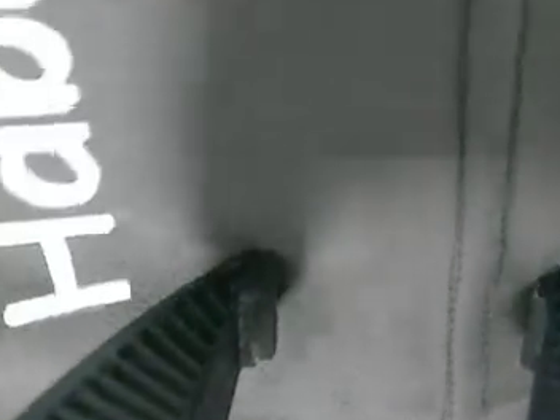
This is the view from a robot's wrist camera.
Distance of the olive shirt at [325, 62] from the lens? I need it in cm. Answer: 10.0 centimeters or so.
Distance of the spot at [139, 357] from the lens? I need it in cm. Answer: 10.2 centimeters or so.
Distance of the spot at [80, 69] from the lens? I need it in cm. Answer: 10.4 centimeters or so.
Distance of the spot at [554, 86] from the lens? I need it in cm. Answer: 9.9 centimeters or so.
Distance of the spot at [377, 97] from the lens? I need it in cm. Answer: 10.3 centimeters or so.
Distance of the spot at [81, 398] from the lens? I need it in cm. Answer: 9.5 centimeters or so.
